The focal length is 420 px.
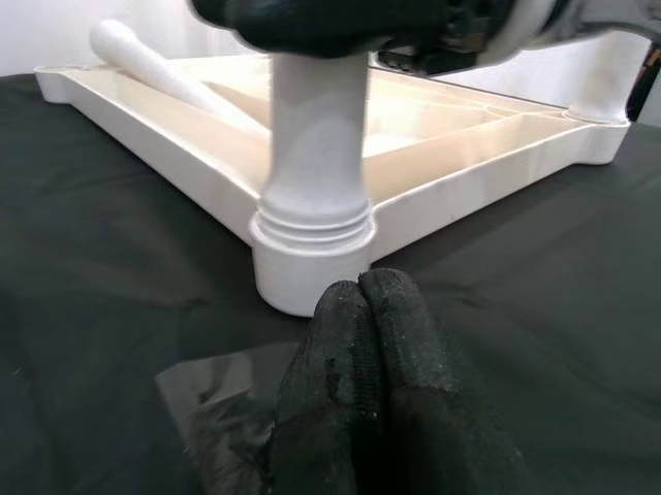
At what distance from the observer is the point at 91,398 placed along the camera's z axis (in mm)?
152

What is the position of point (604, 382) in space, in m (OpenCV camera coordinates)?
(0.112, 0.055, 0.173)

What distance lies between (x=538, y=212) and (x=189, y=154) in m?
0.247

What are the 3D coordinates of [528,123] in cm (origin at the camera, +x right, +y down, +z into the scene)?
(18.4, -11.9, 39.6)

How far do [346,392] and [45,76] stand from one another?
0.527 m

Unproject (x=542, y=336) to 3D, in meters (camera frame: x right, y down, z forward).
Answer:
(0.097, 0.041, 0.195)

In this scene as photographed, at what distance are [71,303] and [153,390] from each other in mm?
73

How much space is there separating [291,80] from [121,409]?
132 millimetres

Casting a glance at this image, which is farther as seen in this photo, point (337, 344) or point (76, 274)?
point (76, 274)

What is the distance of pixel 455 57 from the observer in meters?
0.166

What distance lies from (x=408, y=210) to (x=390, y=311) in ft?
0.546

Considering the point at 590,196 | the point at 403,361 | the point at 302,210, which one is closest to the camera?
the point at 403,361

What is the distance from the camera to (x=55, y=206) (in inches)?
10.89

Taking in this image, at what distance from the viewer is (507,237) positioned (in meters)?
0.274

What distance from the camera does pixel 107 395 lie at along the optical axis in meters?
0.153

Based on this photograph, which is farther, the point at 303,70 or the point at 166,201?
the point at 166,201

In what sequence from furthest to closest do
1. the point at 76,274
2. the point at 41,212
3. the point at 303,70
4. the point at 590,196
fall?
1. the point at 590,196
2. the point at 41,212
3. the point at 76,274
4. the point at 303,70

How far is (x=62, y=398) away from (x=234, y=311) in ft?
0.239

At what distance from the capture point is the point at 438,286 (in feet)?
0.734

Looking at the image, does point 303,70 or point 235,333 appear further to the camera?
point 235,333

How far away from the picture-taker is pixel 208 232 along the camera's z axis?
0.833ft

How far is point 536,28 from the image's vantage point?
6.39 inches

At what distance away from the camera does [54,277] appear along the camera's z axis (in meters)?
0.211
